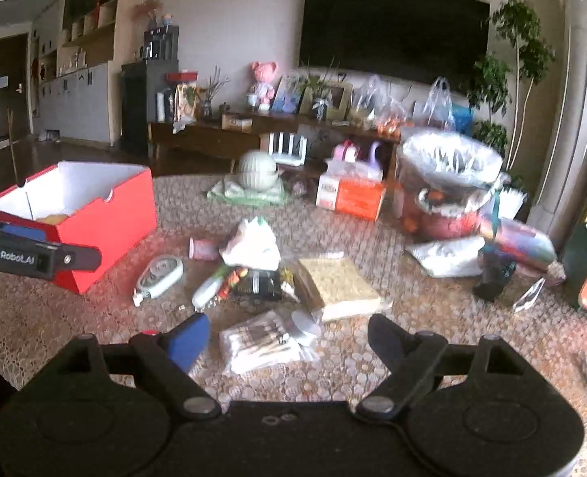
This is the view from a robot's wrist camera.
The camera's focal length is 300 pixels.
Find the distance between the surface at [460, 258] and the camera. 17.7 inches
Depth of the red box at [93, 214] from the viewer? 12.9 inches
